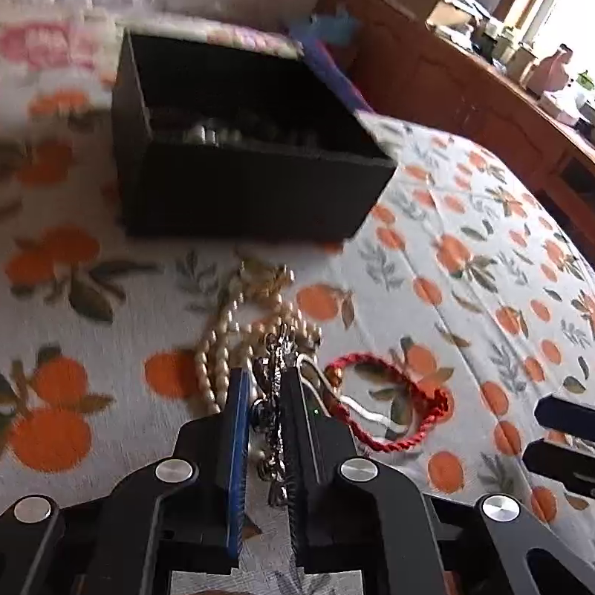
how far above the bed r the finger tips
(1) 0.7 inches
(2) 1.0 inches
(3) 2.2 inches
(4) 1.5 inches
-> 4
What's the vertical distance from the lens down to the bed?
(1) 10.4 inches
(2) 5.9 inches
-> 2
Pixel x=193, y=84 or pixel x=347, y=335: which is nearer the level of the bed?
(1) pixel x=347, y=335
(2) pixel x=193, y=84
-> 1
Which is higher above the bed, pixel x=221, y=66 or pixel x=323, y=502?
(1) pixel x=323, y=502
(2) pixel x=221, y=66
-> 1
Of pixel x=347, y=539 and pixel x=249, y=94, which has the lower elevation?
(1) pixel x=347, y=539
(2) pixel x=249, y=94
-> 2
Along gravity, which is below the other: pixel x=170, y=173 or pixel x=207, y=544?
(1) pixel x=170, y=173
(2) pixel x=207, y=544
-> 1
